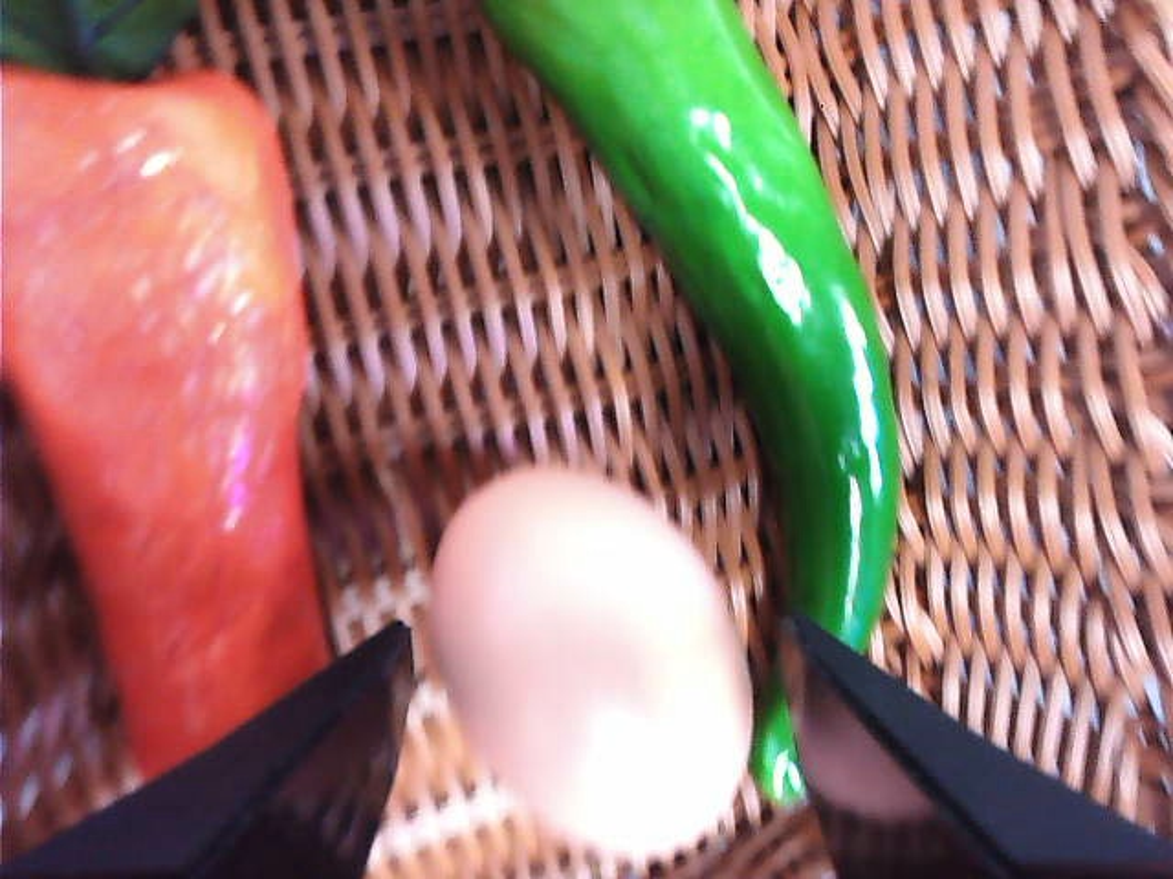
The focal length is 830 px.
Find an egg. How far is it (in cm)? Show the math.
Position in the image: (589, 680)
Opposite edges: (461, 723), (727, 599)
Size in the image = √((727 − 461)² + (723 − 599)²) = 293 px
Actual size ≈ 4.3 cm
Depth = focal length × actual size ÷ size in the image = 830 × 4.3 ÷ 293 = 12.2 cm
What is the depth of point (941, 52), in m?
0.137
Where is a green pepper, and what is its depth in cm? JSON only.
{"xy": [779, 328], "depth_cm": 12.9}
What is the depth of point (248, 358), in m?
0.104
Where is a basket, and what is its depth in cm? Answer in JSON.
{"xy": [514, 347], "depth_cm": 14.5}
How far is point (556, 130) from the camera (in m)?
0.142
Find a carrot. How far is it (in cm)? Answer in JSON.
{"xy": [158, 423], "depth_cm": 10.1}
